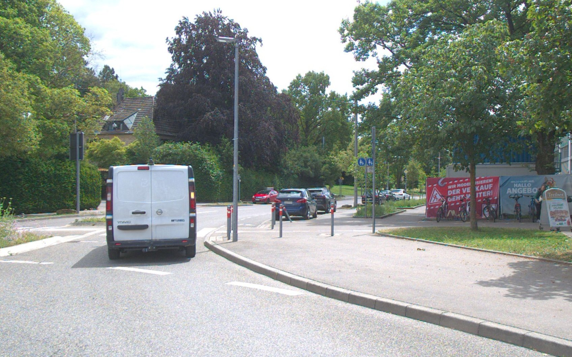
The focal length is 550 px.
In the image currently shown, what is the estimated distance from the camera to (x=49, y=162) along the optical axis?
111 feet

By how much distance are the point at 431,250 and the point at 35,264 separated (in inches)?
320

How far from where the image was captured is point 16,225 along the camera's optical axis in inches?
553

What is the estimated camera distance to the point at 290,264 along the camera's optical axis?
382 inches

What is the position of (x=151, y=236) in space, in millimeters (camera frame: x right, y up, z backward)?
(-2672, -1097, -10914)

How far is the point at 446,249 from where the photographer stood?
1161 cm

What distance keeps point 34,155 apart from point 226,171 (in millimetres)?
28780

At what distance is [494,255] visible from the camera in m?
10.4

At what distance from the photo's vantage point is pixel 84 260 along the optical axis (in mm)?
11747

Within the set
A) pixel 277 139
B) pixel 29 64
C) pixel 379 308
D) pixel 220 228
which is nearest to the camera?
pixel 379 308

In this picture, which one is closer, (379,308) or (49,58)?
(379,308)

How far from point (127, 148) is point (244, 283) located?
4944cm

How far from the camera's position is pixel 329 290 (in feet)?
25.1

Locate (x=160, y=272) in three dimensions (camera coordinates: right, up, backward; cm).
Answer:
(-228, -162, -993)

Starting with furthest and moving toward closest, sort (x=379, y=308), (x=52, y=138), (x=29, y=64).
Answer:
(x=29, y=64)
(x=52, y=138)
(x=379, y=308)

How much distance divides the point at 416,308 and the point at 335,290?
150 cm

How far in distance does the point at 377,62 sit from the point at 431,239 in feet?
58.4

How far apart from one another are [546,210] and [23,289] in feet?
54.1

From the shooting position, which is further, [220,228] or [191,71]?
[191,71]

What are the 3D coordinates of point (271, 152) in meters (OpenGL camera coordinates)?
(-1.79, 3.05, -65.94)

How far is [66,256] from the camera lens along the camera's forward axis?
40.7 feet

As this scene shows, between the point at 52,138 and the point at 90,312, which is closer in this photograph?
the point at 90,312

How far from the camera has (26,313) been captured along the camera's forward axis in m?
6.78
